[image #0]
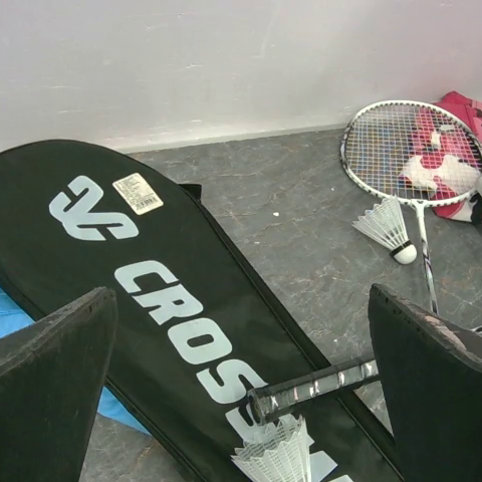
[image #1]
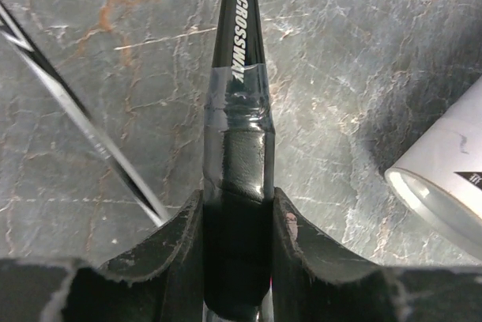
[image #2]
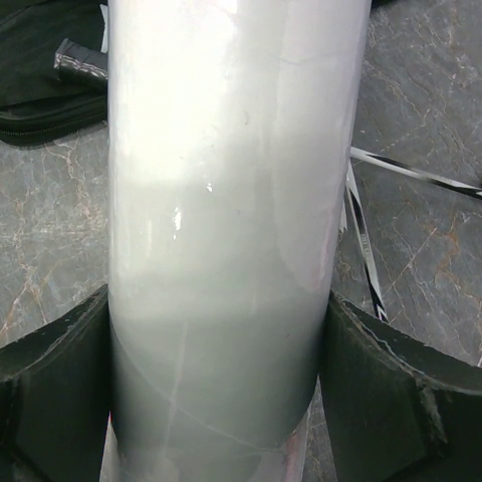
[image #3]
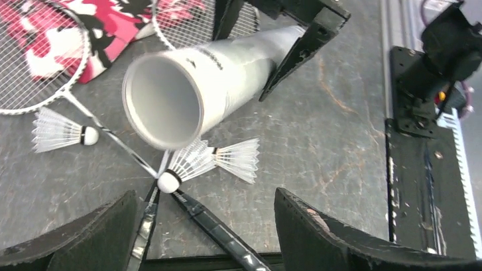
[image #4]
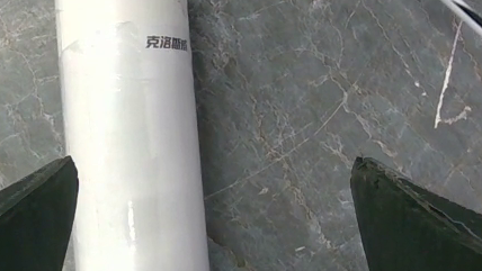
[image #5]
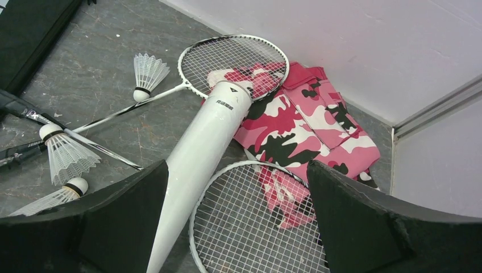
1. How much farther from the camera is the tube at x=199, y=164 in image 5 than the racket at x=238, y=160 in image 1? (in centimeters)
21.1 centimeters
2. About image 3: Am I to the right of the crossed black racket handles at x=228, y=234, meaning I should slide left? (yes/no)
No
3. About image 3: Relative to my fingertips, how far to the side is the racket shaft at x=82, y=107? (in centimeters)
18.0 centimeters to the left
